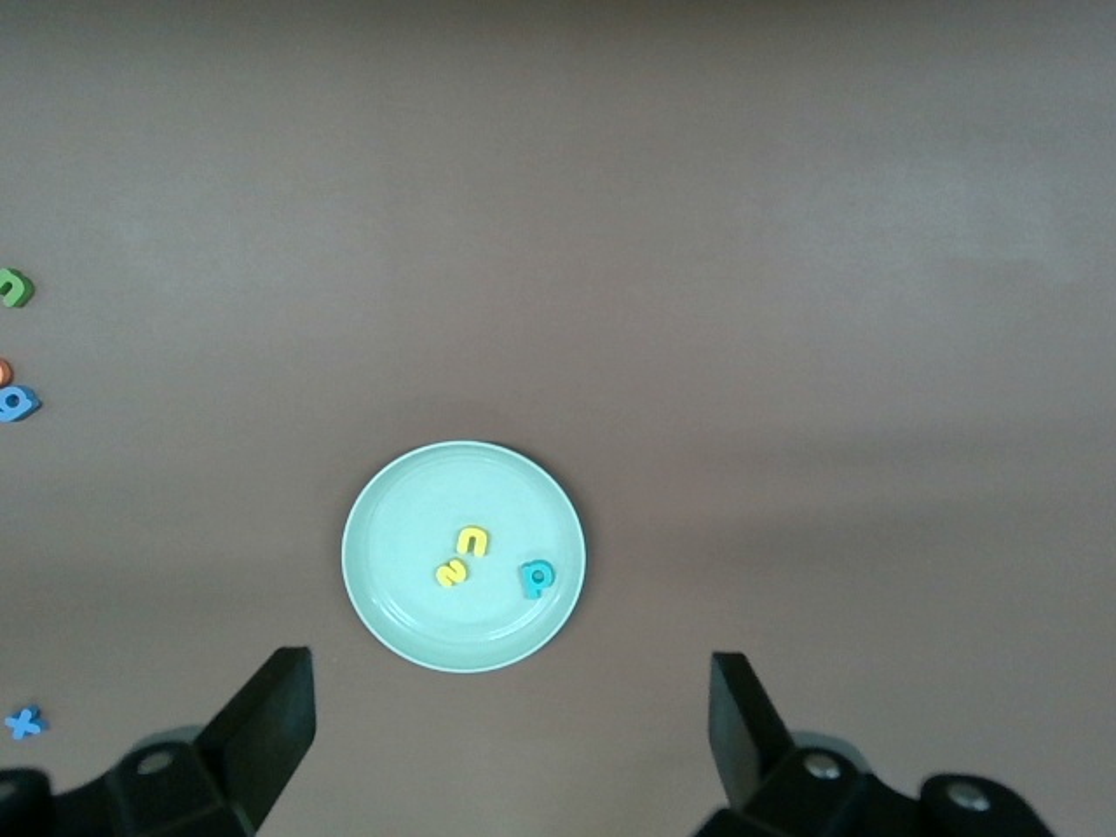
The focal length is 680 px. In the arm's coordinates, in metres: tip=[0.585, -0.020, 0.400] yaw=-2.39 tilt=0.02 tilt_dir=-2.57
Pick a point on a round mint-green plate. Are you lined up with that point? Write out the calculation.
Round mint-green plate: at (455, 609)
Going straight down, the gripper lands at: (533, 435)
Gap right in the picture ≈ -0.068 m
Gap up in the picture ≈ -0.149 m
Picture right, in the arm's axes = (cos(yaw), sin(yaw)) = (cos(-2.39), sin(-2.39)) = (-0.731, -0.683)
Picture up, in the arm's axes = (-sin(yaw), cos(yaw)) = (0.683, -0.731)
Move = gap right × picture right + gap up × picture up = -0.068 × (-0.731, -0.683) + (-0.149) × (0.683, -0.731) = (-0.052, 0.155) m
New position = tip + move = (0.585, -0.020) + (-0.052, 0.155) = (0.533, 0.135) m
Length of the move = √((-0.052)² + 0.155²) = 0.163 m
Lined up (within 0.02 m)? 0.163 ≥ 0.02, so no
